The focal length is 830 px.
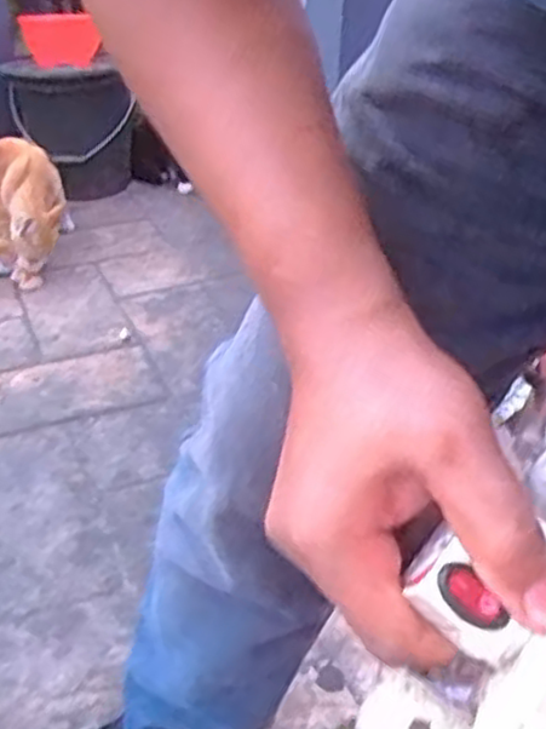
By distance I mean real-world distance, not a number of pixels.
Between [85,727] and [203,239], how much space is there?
1.202 m

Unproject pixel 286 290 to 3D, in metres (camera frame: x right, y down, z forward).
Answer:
(0.004, -0.029, 0.318)

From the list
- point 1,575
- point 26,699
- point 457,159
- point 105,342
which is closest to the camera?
point 457,159

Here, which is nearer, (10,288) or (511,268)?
(511,268)

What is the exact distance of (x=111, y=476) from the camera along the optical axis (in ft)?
3.882

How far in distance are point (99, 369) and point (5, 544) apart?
1.408 feet

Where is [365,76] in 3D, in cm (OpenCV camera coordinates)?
(4.7, -15.1, 43.5)

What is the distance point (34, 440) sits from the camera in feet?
4.096

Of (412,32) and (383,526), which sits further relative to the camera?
(412,32)

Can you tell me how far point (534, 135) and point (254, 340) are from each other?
0.166 m

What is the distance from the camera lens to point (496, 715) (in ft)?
0.848

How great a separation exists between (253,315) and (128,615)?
626mm

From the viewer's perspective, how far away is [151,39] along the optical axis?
345 millimetres

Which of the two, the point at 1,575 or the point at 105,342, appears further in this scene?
the point at 105,342

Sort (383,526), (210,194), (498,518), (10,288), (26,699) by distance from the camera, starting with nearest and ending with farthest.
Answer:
(498,518) → (383,526) → (210,194) → (26,699) → (10,288)

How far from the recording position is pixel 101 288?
5.576 ft

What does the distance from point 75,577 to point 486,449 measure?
0.850 metres

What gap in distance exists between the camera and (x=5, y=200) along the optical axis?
1656 mm

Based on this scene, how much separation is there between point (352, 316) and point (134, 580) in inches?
31.16

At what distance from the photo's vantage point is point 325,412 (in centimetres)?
29.4

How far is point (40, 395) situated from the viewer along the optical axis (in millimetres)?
1342

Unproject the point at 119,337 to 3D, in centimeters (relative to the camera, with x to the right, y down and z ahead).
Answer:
(-28.8, -5.1, 153.1)

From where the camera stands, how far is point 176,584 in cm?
58.1
